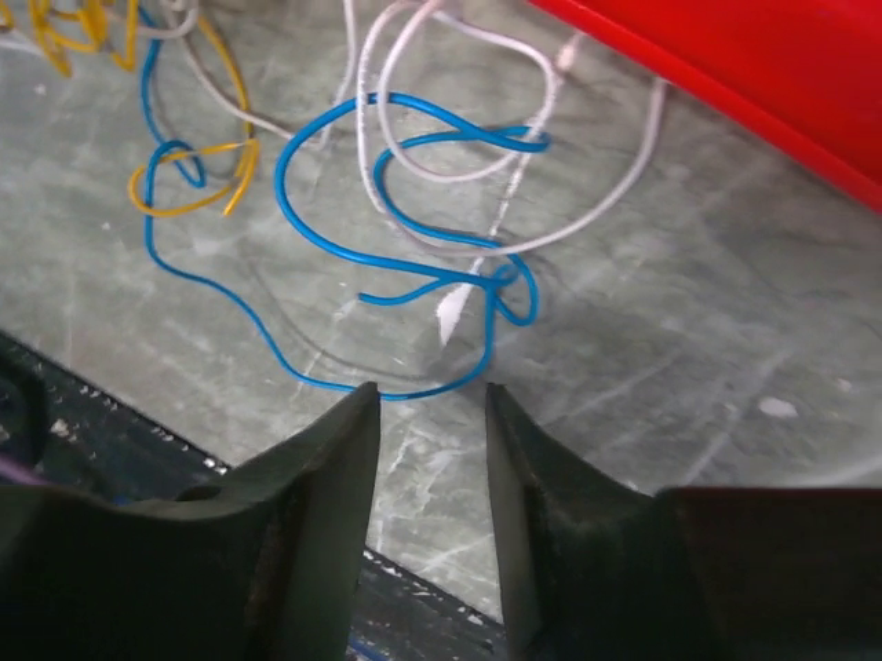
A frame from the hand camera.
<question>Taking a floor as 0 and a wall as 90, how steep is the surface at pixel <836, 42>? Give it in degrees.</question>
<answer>36</answer>
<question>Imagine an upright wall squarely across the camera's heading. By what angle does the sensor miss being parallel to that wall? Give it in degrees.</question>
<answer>56</answer>
